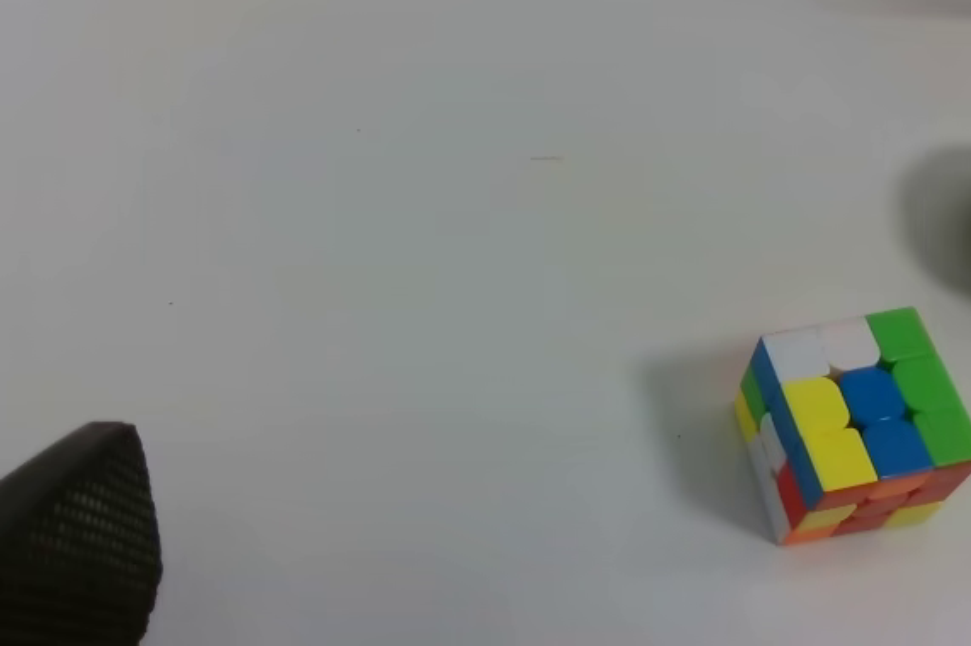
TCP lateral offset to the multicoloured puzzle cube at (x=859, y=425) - Right by 78mm.
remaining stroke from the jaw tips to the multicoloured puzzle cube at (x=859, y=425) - 128mm.
